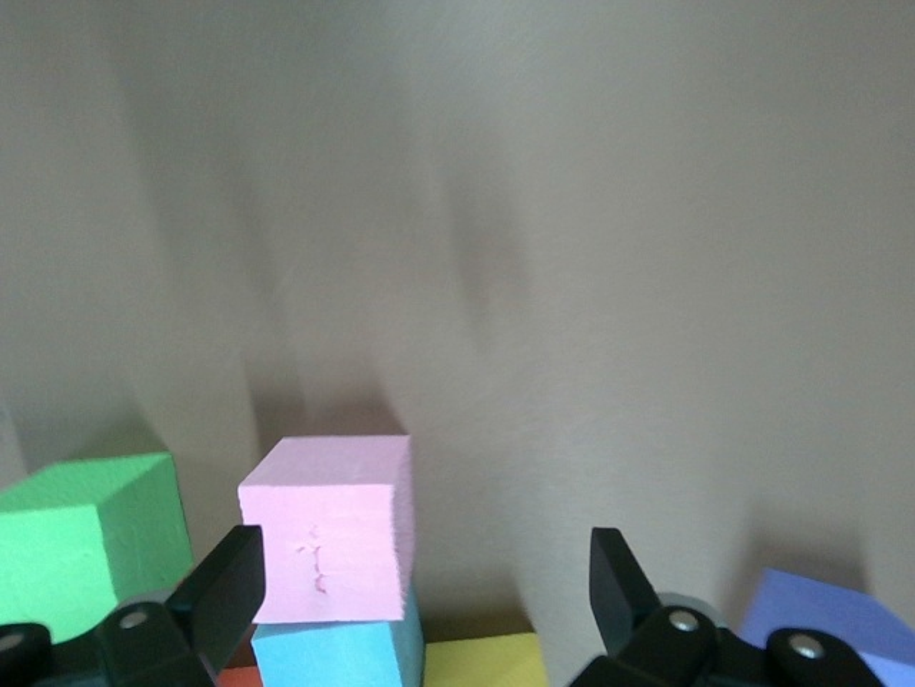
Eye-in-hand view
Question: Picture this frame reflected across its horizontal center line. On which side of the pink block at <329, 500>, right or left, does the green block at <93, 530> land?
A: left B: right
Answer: A

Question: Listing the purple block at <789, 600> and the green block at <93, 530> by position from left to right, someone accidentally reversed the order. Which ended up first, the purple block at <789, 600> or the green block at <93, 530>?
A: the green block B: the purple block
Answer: B

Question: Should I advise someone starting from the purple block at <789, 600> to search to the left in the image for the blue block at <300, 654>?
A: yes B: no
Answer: A

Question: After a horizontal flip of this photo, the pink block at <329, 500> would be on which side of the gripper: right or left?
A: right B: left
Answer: A

